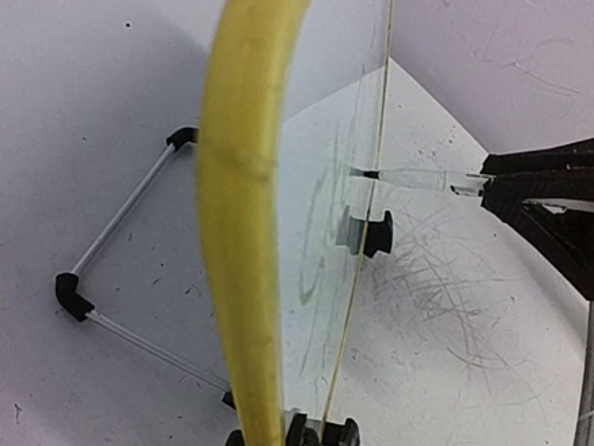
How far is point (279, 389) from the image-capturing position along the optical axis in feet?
0.202

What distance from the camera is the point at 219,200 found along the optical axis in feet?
0.130

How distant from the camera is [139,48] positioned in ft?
1.150

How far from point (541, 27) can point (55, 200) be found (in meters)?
0.594

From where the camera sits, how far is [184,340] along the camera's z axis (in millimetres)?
231

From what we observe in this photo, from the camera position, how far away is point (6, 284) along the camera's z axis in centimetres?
19.5

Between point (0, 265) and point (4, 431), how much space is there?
8.3cm

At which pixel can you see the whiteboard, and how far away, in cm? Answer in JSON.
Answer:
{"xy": [234, 163], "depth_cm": 3.8}

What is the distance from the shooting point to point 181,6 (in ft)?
1.383

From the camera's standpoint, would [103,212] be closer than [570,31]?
Yes

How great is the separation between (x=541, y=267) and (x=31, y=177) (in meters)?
0.519

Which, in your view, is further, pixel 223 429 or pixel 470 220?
pixel 470 220

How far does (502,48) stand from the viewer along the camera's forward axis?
55.7cm

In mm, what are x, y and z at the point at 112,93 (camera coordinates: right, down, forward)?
(-132, -93, 304)

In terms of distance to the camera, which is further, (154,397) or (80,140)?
(80,140)

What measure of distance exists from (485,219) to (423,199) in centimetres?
10.1

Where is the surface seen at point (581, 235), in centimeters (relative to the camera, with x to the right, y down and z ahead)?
(13.5, 0.7, 19.2)

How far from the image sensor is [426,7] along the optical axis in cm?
59.0
